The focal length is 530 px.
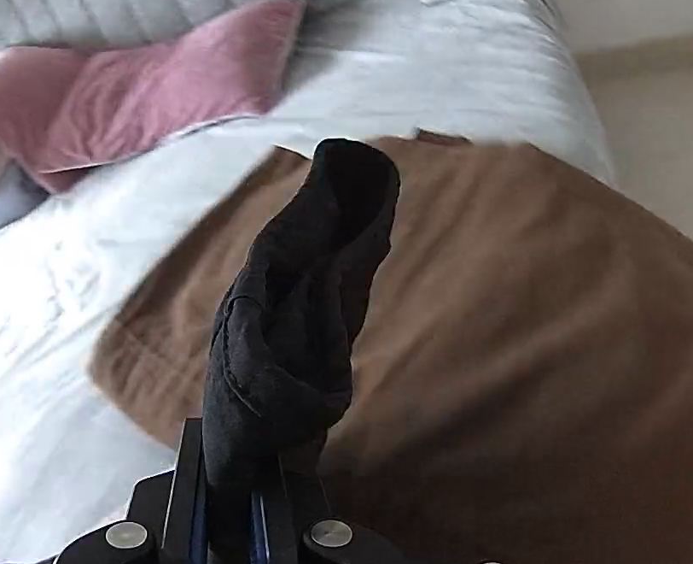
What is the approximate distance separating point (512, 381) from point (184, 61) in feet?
3.139

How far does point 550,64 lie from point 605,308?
18.85 inches

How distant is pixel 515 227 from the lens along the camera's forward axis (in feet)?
1.266

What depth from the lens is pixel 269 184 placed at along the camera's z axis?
618 mm

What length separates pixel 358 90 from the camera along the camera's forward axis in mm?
820

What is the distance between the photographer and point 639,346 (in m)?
0.287

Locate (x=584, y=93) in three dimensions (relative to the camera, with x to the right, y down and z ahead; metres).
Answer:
(0.329, -0.246, 0.627)

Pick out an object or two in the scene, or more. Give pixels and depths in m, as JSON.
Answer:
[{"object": "brown blanket", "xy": [486, 338], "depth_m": 0.327}]

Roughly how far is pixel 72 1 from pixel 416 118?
1.137 meters

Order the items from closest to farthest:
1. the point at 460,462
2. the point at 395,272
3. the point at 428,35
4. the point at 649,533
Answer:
the point at 649,533, the point at 460,462, the point at 395,272, the point at 428,35

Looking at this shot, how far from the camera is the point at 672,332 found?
0.288 metres

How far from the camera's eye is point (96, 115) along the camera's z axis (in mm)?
1088

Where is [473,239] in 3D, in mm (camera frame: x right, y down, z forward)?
(98, -32, 398)

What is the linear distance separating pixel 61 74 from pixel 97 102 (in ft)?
0.691

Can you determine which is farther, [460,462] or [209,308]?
[209,308]

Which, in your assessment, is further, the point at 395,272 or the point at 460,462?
the point at 395,272

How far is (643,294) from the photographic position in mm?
314

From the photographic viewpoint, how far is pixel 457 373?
317mm
